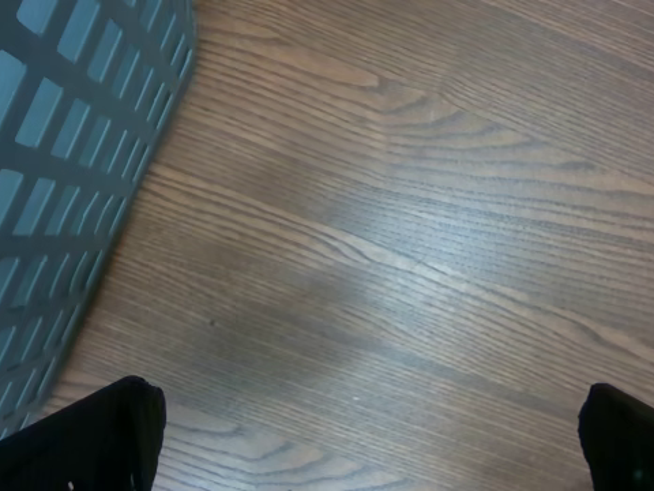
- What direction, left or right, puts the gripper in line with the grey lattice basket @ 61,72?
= left
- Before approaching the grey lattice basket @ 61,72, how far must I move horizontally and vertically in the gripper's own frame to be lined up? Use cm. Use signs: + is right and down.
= (-12, -6)
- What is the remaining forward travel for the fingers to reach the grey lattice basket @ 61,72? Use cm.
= 11
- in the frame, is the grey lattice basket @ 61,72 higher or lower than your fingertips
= higher
